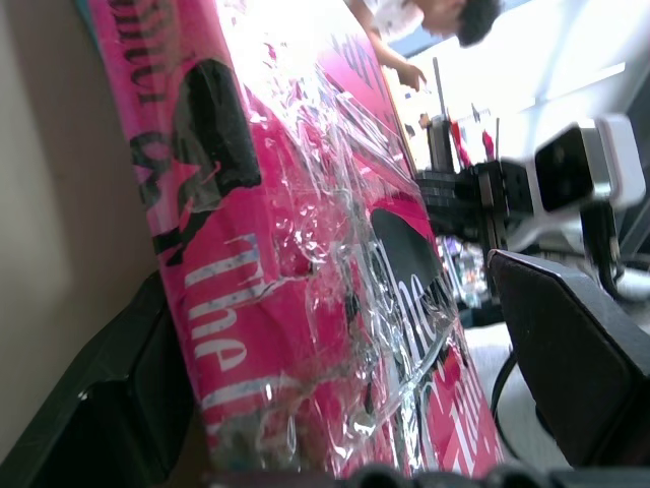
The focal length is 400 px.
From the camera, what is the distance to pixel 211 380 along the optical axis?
0.061 m

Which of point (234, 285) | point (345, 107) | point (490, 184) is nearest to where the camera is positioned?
point (234, 285)

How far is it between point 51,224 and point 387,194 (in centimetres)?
9.3

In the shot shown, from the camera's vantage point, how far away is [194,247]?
2.45 inches

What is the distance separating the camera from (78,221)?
0.095 meters

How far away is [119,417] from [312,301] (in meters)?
0.035

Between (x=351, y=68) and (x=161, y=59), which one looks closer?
(x=161, y=59)

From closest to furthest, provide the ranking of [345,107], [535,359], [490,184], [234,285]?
[234,285], [535,359], [345,107], [490,184]

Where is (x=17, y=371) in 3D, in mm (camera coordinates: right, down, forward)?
(-57, 23, 73)

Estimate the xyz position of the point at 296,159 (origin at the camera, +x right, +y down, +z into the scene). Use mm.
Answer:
(-5, -16, 75)

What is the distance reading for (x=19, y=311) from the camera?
0.252ft

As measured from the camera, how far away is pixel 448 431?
0.398 ft

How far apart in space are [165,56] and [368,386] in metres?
0.068

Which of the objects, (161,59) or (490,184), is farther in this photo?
(490,184)

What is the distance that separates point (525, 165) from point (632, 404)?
21.3 centimetres

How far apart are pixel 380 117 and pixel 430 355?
100 mm

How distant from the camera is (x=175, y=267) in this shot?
6.3 cm

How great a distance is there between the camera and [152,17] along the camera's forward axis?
6.5cm

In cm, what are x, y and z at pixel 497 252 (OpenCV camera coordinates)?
(4.6, 0.2, 10.6)

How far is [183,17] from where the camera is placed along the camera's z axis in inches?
2.58

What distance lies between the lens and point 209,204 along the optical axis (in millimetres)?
62

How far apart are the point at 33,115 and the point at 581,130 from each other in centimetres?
24.4
